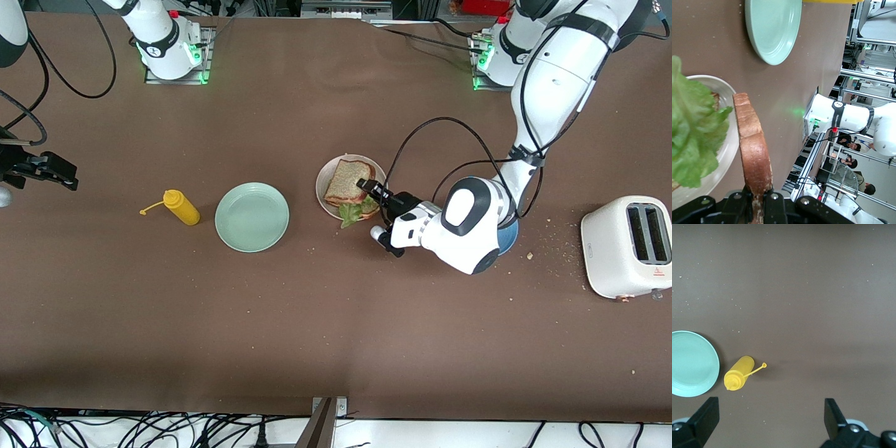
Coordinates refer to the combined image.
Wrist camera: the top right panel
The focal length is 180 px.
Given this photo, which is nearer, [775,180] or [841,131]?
[775,180]

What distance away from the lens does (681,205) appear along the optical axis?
0.26 m

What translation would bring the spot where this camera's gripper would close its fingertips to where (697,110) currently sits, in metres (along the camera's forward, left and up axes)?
(0.034, 0.075, 0.065)

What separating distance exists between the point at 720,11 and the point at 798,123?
580 mm

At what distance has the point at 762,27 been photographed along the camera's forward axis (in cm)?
33.3

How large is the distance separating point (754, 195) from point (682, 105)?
12.6 centimetres

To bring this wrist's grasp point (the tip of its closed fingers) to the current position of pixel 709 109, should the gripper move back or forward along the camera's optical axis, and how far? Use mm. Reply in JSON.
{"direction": "forward", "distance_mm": 42}

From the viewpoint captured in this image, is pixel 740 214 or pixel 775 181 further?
pixel 775 181

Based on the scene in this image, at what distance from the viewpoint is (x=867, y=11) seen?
1988 mm

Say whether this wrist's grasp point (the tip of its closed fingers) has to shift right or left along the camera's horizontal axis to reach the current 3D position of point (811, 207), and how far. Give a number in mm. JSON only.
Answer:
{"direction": "right", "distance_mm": 37}

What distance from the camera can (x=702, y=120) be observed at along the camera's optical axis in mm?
203

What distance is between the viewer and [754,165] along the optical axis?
4.60 inches

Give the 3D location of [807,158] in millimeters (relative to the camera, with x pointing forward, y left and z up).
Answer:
(1584, -207, -407)

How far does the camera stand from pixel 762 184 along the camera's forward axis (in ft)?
0.39

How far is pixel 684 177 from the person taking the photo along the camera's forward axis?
19.0cm

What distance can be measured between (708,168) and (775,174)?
47.8 centimetres

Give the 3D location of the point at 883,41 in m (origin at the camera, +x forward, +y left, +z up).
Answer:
(1.801, -0.950, 0.675)

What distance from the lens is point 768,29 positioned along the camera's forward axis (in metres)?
0.35

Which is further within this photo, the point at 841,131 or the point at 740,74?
the point at 841,131

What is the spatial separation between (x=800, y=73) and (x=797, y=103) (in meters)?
0.11

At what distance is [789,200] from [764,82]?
1.067 ft

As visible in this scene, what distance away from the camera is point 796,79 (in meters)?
0.60

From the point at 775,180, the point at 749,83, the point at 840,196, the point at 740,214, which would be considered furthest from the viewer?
the point at 840,196

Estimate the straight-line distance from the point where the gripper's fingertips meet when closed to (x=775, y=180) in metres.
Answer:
0.56

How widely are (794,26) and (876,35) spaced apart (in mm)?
1932

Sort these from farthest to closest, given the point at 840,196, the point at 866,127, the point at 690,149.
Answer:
the point at 840,196, the point at 866,127, the point at 690,149

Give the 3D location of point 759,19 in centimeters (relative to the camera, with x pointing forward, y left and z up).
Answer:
(31.9, 4.4, 16.5)
